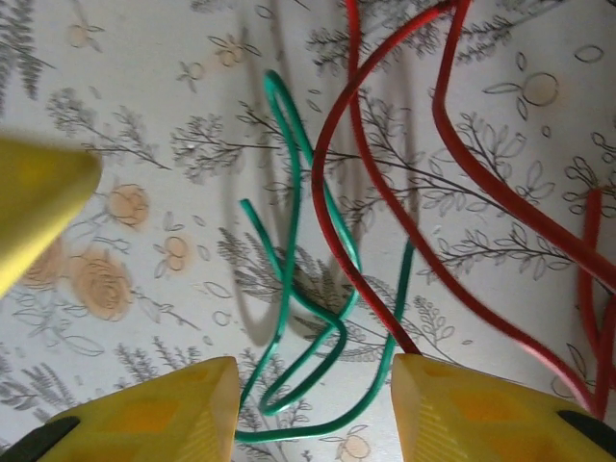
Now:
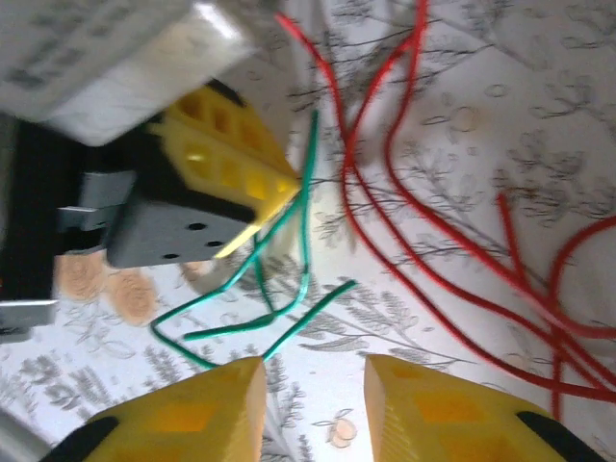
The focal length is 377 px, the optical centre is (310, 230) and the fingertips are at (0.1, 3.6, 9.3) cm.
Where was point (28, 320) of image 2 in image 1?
out of view
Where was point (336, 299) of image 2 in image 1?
[356, 302]
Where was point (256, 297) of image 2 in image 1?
[257, 295]
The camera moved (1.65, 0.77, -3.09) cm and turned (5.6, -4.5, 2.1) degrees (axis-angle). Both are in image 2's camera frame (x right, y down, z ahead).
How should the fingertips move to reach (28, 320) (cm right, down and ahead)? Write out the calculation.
In image 1: out of view, so can't triangulate
Estimated depth ≈ 7.7 cm
Right of the camera = (x − centre x) × depth ÷ focal length = (28 − 310) × 7.7 ÷ 377 = -5.8 cm
Down from the camera = (y − centre y) × depth ÷ focal length = (320 − 230) × 7.7 ÷ 377 = 1.8 cm
Offset = (right, down, depth) − fingertips = (-5.8, 1.8, 7.7) − (0.1, 3.6, 9.3) = (-5.9, -1.8, -1.6) cm
Would closing now pinch that exact spot? no
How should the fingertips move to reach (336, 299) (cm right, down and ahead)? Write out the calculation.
In image 1: (356, 302)
Lens distortion: small
Without the rotation = (356, 302) rotated by (-5.6, 4.5, -2.1) degrees = (391, 340)
Disparity in x = 391 − 336 = 55 px
Pixels from centre = 391 − 310 = 81 px
Depth = (focal length × move right − pixels from centre × move ahead) ÷ disparity = (377 × 1.65 − 81 × (-3.09)) ÷ 55 = (622.05 − (-250.29)) ÷ 55 = 872.34 ÷ 55 = 15.9 cm
Right of the camera = (x − centre x) × depth ÷ focal length = (336 − 310) × 15.9 ÷ 377 = 1.1 cm
Down from the camera = (y − centre y) × depth ÷ focal length = (299 − 230) × 15.9 ÷ 377 = 2.9 cm
Offset = (right, down, depth) − fingertips = (1.1, 2.9, 15.9) − (0.1, 3.6, 9.3) = (1.0, -0.7, 6.6) cm
Would closing now pinch that exact spot? no
